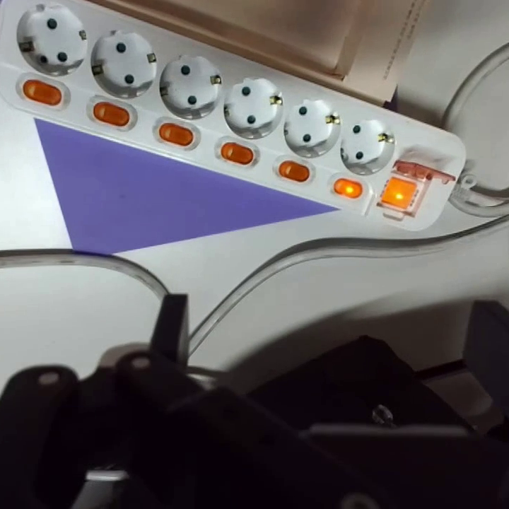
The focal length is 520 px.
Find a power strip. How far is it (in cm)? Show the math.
Location: (103, 73)
Opposite edges: (206, 169), (242, 58)
Size in the image = sqrt((242 - 206)**2 + (169 - 58)**2) = 117 px
Actual size ~ 7.3 cm
Distance = focal length * actual size / size in the image = 520 * 7.3 / 117 = 32.4 cm
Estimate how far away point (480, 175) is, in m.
0.421
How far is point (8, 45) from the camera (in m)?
0.300
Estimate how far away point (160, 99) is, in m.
0.324
